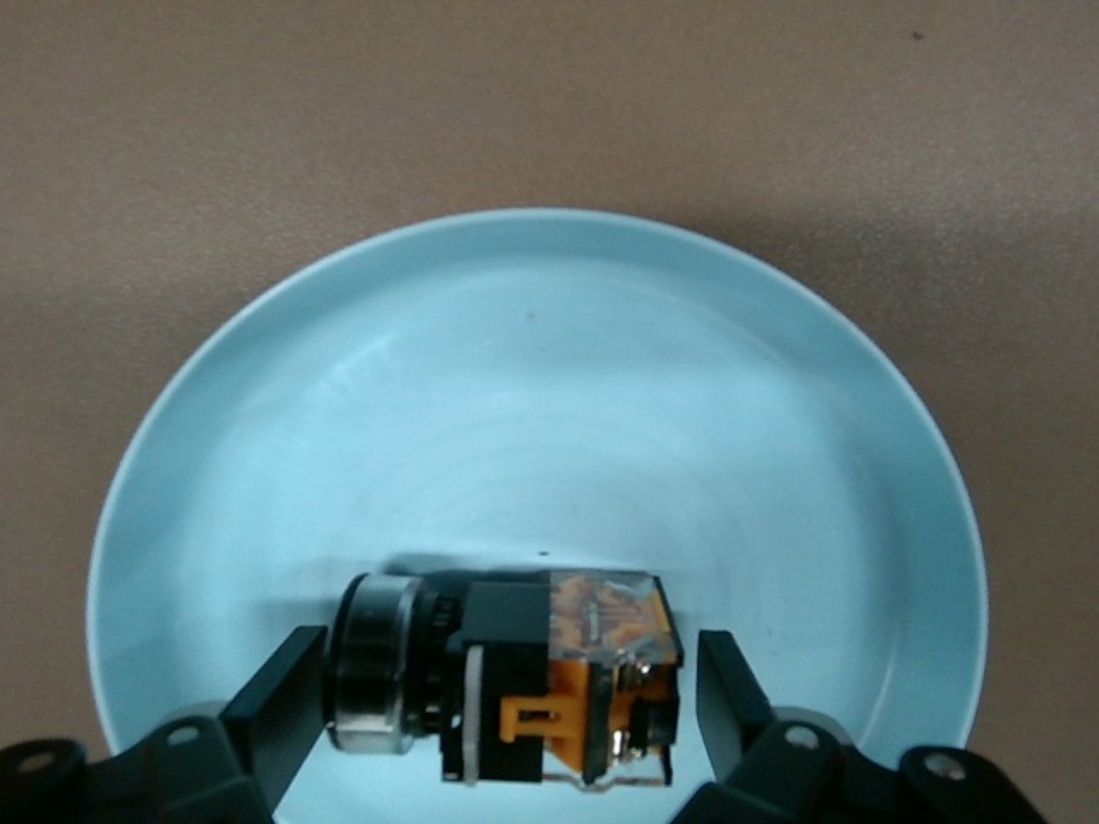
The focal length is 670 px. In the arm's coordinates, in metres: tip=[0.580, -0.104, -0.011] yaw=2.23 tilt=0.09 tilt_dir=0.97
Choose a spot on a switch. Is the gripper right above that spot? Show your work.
Switch: pixel (517, 675)
Going straight down, the gripper lands at: (513, 670)
Gap right in the image ≈ 0.003 m
Gap up in the image ≈ 0.022 m
Image right, in the arm's axes = (cos(yaw), sin(yaw)) = (cos(2.23), sin(2.23)) = (-0.612, 0.790)
Image up, in the arm's axes = (-sin(yaw), cos(yaw)) = (-0.790, -0.612)
Move = gap right × image right + gap up × image up = 0.003 × (-0.612, 0.790) + 0.022 × (-0.790, -0.612) = (-0.019, -0.011) m
Goal = tip + move = (0.580, -0.104) + (-0.019, -0.011) = (0.561, -0.115) m
Length of the move = √((-0.019)² + (-0.011)²) = 0.022 m
Lined up (within 0.02 m)? 0.022 ≥ 0.02, so no
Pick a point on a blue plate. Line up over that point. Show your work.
Blue plate: pixel (531, 412)
Going straight down, the gripper lands at: (513, 670)
Gap right in the image ≈ 0.007 m
Gap up in the image ≈ 0.066 m
Image right, in the arm's axes = (cos(yaw), sin(yaw)) = (cos(2.23), sin(2.23)) = (-0.612, 0.790)
Image up, in the arm's axes = (-sin(yaw), cos(yaw)) = (-0.790, -0.612)
Move = gap right × image right + gap up × image up = 0.007 × (-0.612, 0.790) + 0.066 × (-0.790, -0.612) = (-0.056, -0.035) m
Goal = tip + move = (0.580, -0.104) + (-0.056, -0.035) = (0.524, -0.139) m
Length of the move = √((-0.056)² + (-0.035)²) = 0.066 m
Lined up already (within 0.02 m)? 0.066 ≥ 0.02, so no
